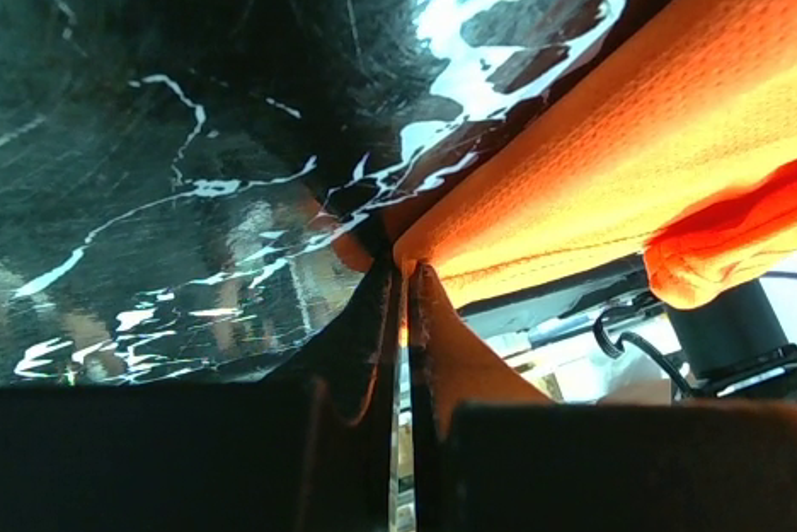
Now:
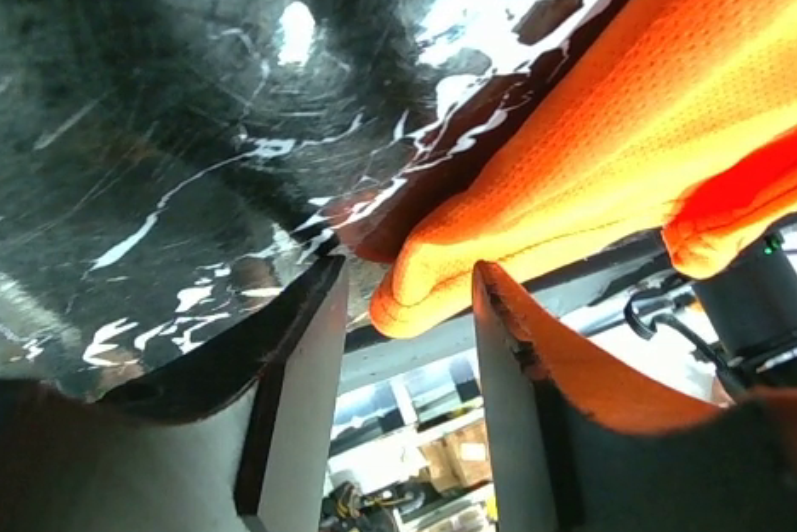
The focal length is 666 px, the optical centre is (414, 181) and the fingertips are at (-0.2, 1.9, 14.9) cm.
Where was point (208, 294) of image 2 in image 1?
[151, 315]
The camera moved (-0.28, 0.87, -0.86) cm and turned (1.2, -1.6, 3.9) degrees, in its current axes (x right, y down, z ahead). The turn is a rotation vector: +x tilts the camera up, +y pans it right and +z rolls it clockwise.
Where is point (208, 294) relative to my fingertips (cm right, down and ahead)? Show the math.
Match in image 1: (151, 315)
Lens distortion: small
With the camera's turn undone = (151, 315) rotated by (-1.2, 1.6, -3.9) degrees = (181, 345)
Parallax in y = 345 - 294 = 51 px
Pixels from centre = 345 - 181 = 164 px
Depth = (focal length * move down - pixels from centre * move ahead) / parallax = (666 * 0.87 - 164 * (-0.86)) / 51 = (579.42 - (-141.04)) / 51 = 720.46 / 51 = 14.1 cm
Right of the camera = (x - centre x) * depth / focal length = (208 - 414) * 14.1 / 666 = -4.4 cm
Down from the camera = (y - centre y) * depth / focal length = (294 - 181) * 14.1 / 666 = 2.4 cm
Offset = (right, down, depth) - fingertips = (-4.4, 2.4, 14.1) - (-0.2, 1.9, 14.9) = (-4.2, 0.5, -0.8) cm
If I closed now, would that point be between the fingertips? maybe
